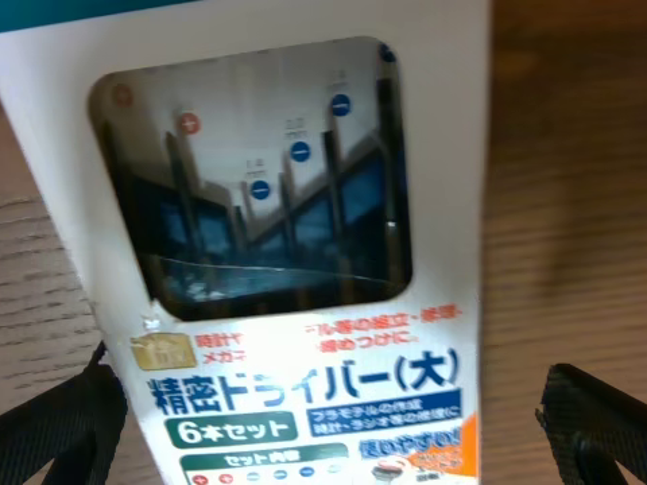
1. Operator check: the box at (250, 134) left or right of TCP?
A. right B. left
B
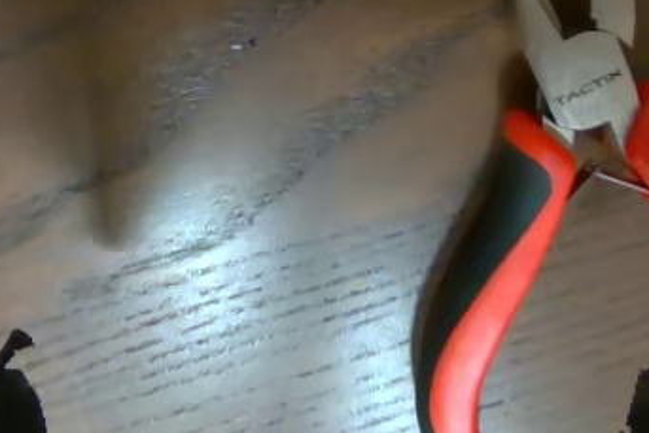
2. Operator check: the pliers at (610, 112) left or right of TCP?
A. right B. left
A
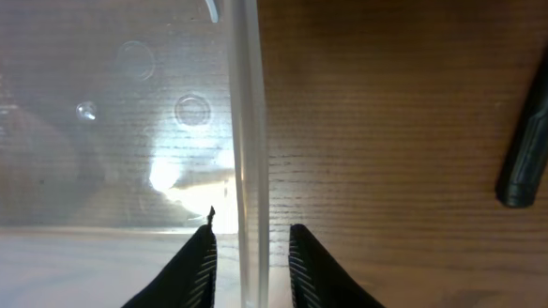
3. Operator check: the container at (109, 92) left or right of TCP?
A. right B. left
B
